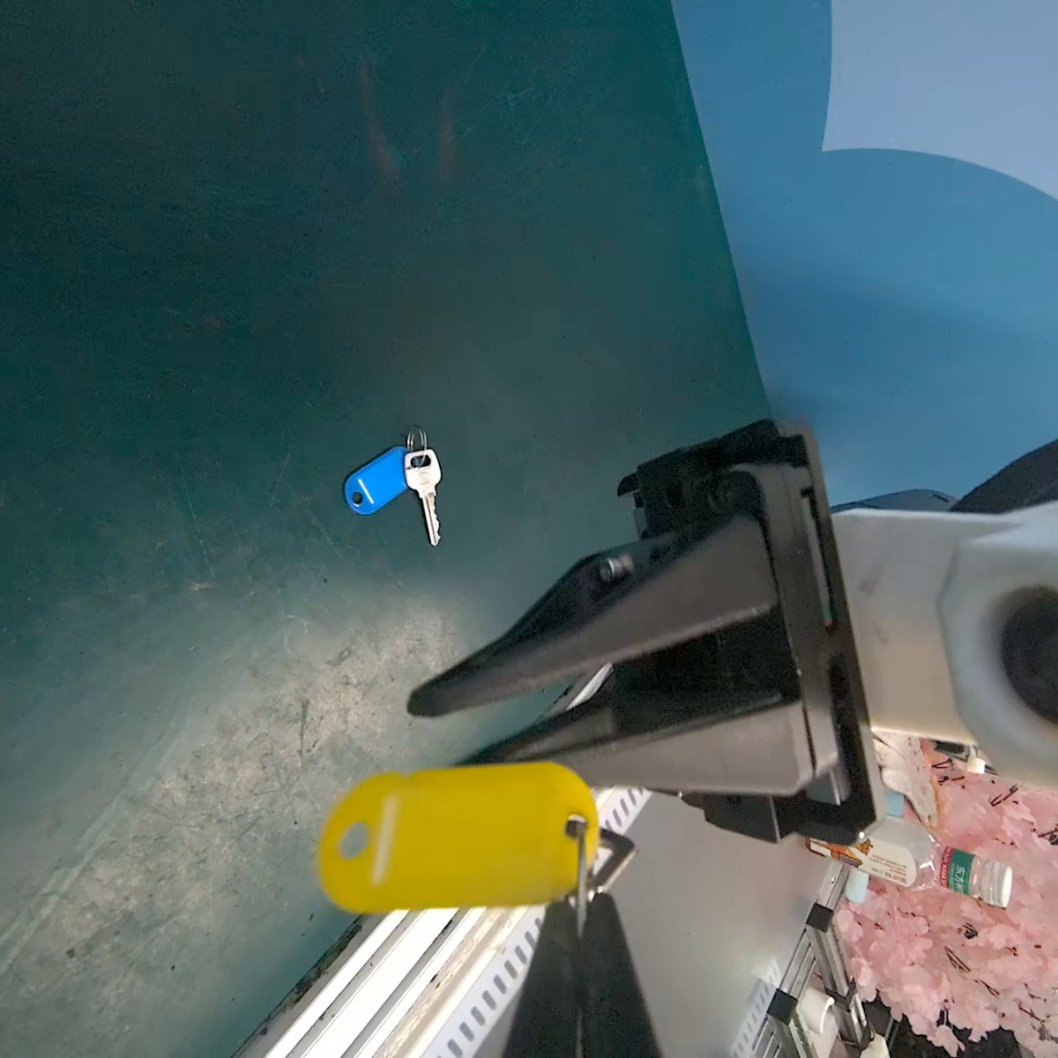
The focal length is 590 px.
* **longest side of the yellow tag at x=458, y=838:** 56mm
* **straight-line distance the blue-tagged key at x=393, y=481 to the yellow tag at x=458, y=838:** 257mm
* **depth to the blue-tagged key at x=393, y=481:** 338mm
